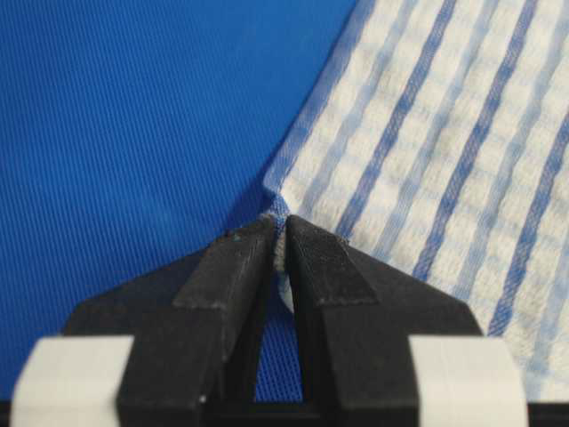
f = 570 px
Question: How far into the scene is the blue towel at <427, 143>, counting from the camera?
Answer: Somewhere near 188 mm.

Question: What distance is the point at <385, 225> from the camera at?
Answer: Maybe 177 mm.

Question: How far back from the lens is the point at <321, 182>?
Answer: 181 mm.

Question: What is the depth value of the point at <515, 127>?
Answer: The camera is 191 mm from the point at <515, 127>.

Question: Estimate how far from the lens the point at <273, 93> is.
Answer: About 192 mm from the camera.

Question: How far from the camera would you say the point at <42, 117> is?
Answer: 188 mm or so.

